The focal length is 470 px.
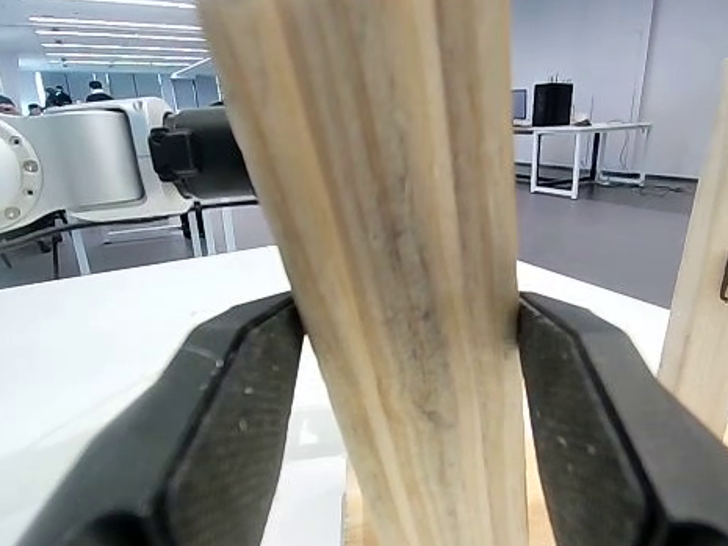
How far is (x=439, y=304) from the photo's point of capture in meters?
0.087

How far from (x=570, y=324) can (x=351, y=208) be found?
0.041 m

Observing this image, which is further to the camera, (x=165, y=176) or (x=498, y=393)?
(x=165, y=176)

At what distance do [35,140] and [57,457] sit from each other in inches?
8.13

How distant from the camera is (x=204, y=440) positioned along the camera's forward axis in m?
0.061

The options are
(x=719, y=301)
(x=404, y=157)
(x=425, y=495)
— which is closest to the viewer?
(x=404, y=157)

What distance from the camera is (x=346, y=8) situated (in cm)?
7.0

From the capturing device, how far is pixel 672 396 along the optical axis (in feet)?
0.190

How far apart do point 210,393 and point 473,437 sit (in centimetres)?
5.9

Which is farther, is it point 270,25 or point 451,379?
point 451,379

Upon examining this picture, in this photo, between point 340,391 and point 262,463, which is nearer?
point 262,463

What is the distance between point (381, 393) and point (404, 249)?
0.031 metres

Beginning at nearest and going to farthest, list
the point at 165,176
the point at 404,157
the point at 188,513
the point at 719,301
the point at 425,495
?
the point at 188,513, the point at 404,157, the point at 425,495, the point at 719,301, the point at 165,176

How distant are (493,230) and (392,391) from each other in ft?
0.125

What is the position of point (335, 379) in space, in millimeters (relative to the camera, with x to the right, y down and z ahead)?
(-5, 21, 97)

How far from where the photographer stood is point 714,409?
21.5cm

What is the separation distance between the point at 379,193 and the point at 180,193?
0.220 metres

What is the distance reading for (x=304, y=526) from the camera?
249mm

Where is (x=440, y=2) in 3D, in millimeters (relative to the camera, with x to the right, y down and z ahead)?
(12, -41, 71)

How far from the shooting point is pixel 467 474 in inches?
4.11

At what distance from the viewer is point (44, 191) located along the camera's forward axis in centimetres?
24.8

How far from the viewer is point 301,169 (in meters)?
0.080

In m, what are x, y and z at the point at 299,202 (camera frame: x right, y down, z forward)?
(-0.011, -0.012, 0.082)
